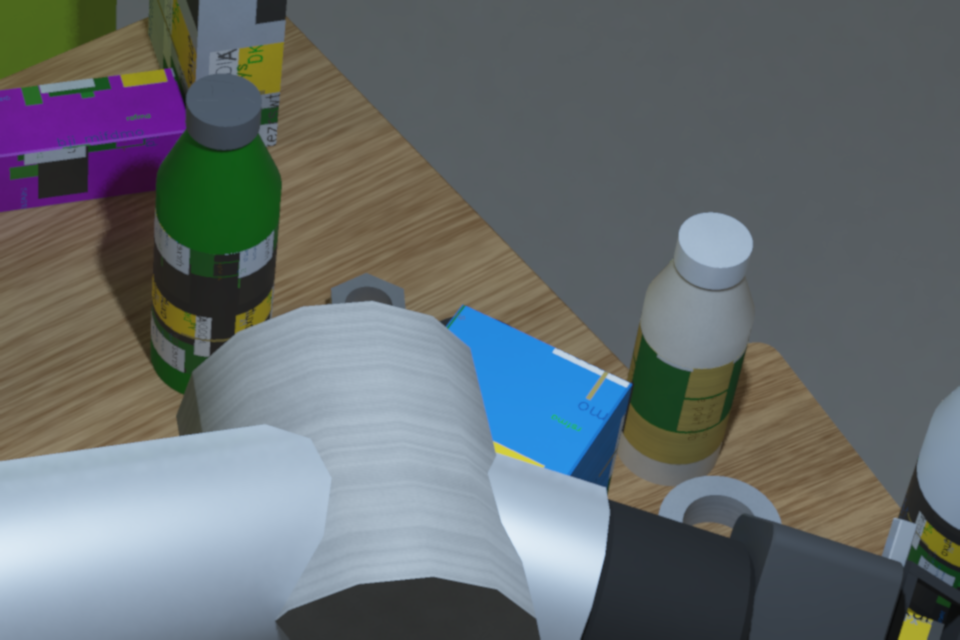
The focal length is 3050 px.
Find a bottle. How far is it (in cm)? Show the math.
Position in the image: (689, 353)
Edges: (636, 336), (742, 361)
Size in pixels = √((742 - 636)² + (361 - 336)²) = 109 px
Real size ≈ 4.5 cm
Depth = focal length × real size / size in pixels = 3050 × 4.5 / 109 = 125.9 cm
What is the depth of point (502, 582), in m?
0.90
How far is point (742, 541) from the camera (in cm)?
98.1
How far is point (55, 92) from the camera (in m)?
1.37
